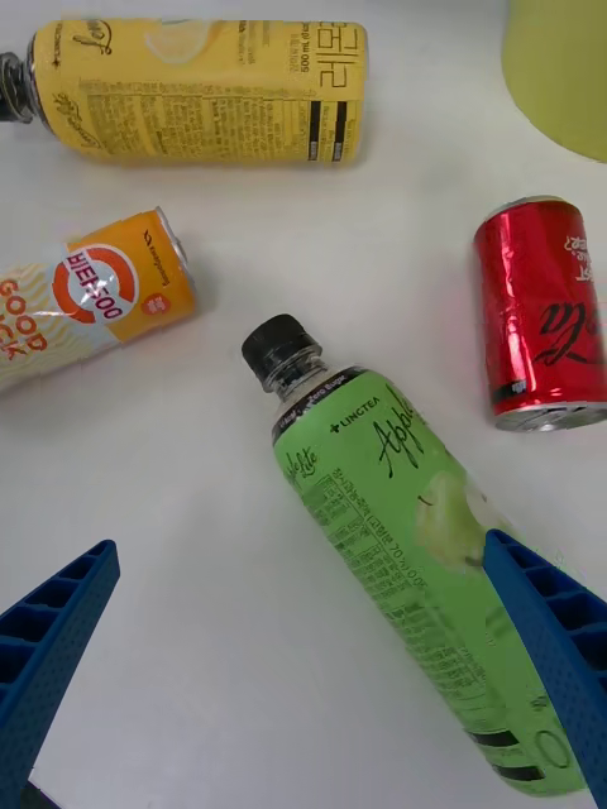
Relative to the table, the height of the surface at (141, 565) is 0.0 cm.
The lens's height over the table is 24.9 cm.
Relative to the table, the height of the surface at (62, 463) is 0.0 cm.
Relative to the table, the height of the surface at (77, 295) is 5.0 cm.
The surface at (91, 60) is 6.2 cm above the table.
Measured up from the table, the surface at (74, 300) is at 5.0 cm.
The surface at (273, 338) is 4.6 cm above the table.
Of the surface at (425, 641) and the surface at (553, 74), the surface at (553, 74) is lower.
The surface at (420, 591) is 6.0 cm above the table.
